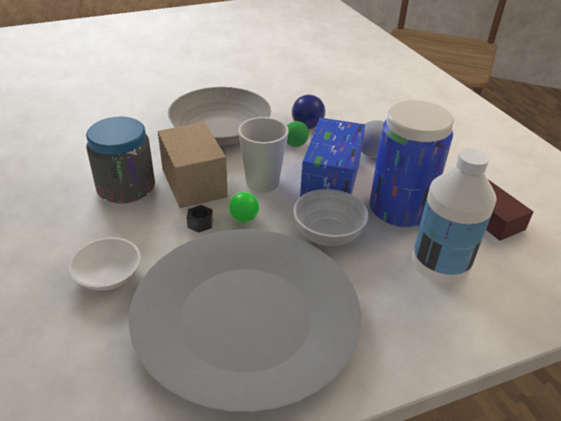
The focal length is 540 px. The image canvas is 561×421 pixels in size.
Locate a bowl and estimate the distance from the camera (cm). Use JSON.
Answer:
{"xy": [104, 263], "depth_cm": 63.3}

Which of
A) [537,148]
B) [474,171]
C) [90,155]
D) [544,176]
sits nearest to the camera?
[474,171]

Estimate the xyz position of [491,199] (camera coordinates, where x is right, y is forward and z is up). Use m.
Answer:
(0.221, 0.574, 0.012)

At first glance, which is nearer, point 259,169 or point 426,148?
point 426,148

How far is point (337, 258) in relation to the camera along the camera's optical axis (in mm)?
660

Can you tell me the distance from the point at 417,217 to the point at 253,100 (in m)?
0.358

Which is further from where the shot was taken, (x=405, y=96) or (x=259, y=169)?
(x=405, y=96)

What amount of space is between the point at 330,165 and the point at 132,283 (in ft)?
0.934

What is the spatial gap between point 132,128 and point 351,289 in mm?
350

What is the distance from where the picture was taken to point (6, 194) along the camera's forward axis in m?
0.734

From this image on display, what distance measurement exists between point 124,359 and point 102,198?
0.866 ft

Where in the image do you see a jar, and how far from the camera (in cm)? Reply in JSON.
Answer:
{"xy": [409, 160], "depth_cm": 63.8}

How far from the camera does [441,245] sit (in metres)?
0.602

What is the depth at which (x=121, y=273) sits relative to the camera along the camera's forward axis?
2.040ft

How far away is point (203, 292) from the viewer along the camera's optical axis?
0.604 metres

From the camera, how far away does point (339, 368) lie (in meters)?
0.514

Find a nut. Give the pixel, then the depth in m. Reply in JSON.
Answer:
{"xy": [200, 218], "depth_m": 0.682}

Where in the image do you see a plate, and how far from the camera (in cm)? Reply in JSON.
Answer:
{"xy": [244, 320], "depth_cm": 57.6}

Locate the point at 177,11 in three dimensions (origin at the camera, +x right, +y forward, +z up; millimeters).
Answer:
(-251, 1300, 484)

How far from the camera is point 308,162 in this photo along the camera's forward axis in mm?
694

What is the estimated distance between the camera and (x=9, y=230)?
2.224 ft
